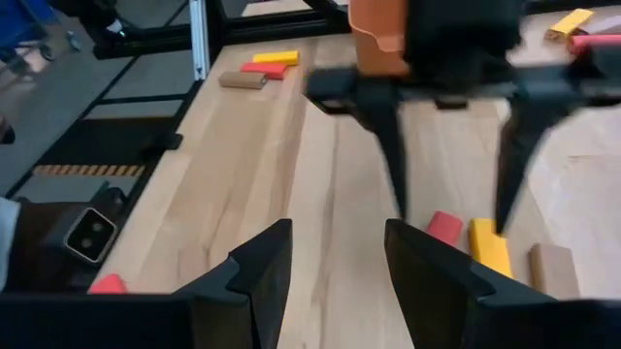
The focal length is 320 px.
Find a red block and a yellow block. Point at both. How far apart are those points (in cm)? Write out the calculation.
Red block: at (275, 69), depth ≈ 48.3 cm
Yellow block: at (488, 245), depth ≈ 25.1 cm
Gap in the image plane ≈ 29.8 cm
Depth gap = 48.3 - 25.1 = 23.2 cm
Total distance = sqrt(gap in the image plane^2 + depth gap^2) = sqrt(29.8^2 + 23.2^2) = 37.8 cm
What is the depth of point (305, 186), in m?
0.340
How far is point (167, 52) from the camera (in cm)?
62.4
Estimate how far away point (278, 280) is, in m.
0.080
